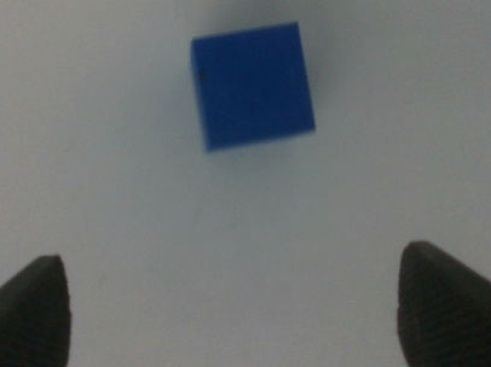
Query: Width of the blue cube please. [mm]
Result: 53mm
